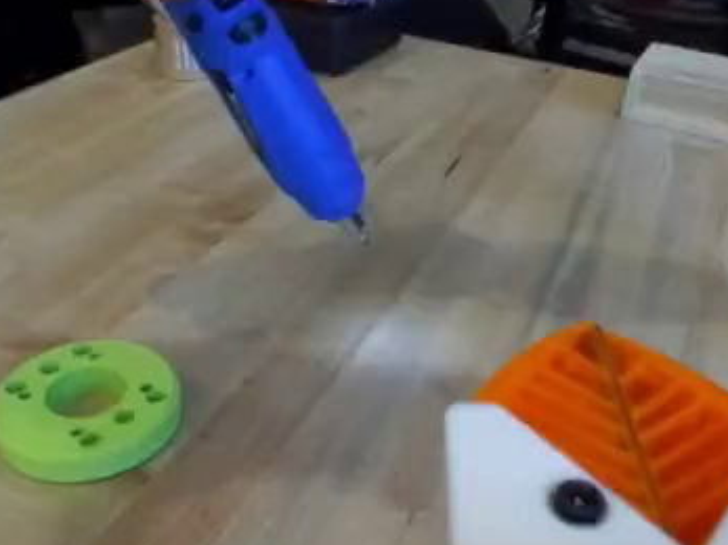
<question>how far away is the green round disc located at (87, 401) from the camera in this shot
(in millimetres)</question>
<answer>Looks like 400 mm.</answer>
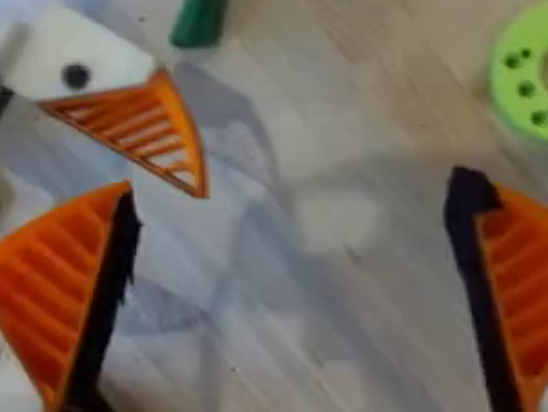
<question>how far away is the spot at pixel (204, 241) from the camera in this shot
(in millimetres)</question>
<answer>Looks like 447 mm.</answer>
